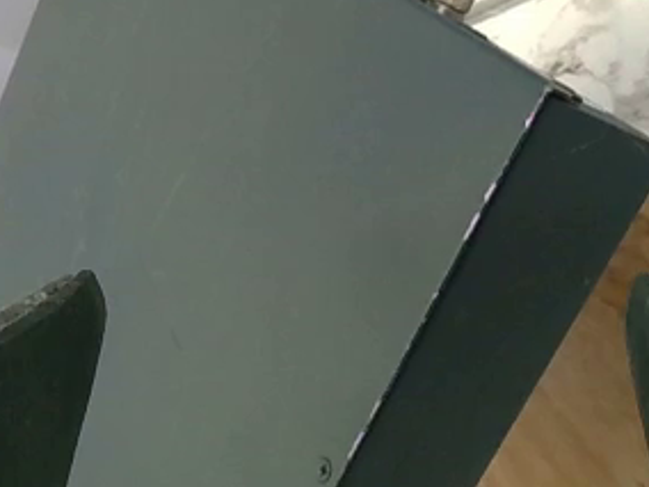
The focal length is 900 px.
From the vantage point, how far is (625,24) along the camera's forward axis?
59.0 cm

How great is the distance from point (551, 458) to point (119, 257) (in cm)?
30.5

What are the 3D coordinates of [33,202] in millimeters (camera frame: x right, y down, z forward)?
(-145, -21, 460)

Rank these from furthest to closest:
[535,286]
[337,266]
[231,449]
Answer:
[231,449], [337,266], [535,286]

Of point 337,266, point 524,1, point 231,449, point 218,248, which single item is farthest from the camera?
point 524,1

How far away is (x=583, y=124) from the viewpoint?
178 mm

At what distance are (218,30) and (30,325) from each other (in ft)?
0.667

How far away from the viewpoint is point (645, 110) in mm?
554

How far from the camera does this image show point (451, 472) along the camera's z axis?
0.712 feet

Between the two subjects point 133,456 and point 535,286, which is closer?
point 535,286

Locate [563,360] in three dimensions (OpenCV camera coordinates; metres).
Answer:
(0.145, 0.070, 0.540)

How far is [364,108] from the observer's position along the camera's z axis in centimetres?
22.2

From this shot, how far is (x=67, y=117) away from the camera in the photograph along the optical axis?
44.3 centimetres

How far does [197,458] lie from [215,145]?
98mm

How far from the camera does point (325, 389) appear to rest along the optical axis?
0.213m

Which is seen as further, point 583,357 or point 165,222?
point 583,357

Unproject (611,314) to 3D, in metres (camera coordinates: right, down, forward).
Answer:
(0.168, 0.041, 0.518)

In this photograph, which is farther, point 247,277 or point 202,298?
point 202,298

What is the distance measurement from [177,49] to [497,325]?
193 mm

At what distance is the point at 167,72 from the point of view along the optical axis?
0.343 meters

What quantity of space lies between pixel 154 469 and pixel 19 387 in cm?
16.4

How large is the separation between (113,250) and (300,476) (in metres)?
0.163

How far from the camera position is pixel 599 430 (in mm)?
504
